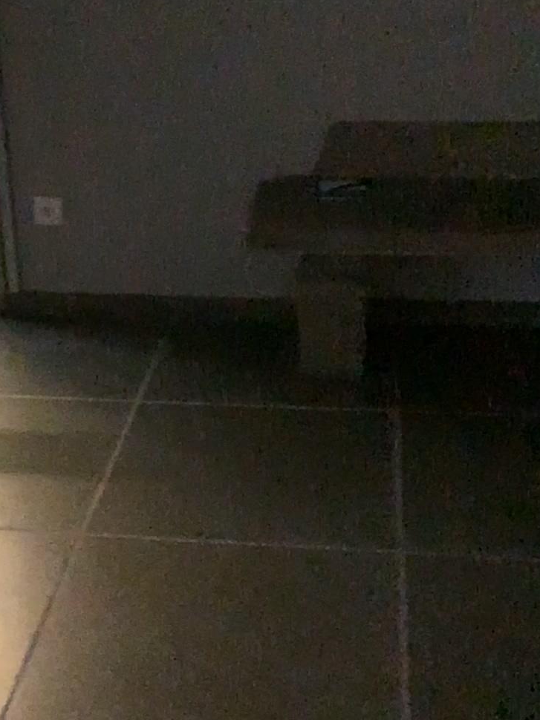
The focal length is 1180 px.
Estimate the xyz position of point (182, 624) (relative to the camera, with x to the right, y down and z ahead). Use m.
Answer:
(-0.17, 0.51, 2.25)

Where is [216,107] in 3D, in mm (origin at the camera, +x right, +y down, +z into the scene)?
(-158, -733, 3465)

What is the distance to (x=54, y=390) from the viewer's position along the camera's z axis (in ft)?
10.5

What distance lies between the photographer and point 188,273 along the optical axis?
3675 mm

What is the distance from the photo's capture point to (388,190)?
10.6 ft

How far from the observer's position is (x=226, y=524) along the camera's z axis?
258 centimetres

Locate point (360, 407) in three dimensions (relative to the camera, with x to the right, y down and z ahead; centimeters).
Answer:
(24, 12, 310)

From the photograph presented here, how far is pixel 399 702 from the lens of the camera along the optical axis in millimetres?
2047

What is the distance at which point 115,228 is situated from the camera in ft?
11.9

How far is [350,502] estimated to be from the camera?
2.66 m

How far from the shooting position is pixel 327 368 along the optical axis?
10.7 ft

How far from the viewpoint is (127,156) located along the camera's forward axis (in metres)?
3.55
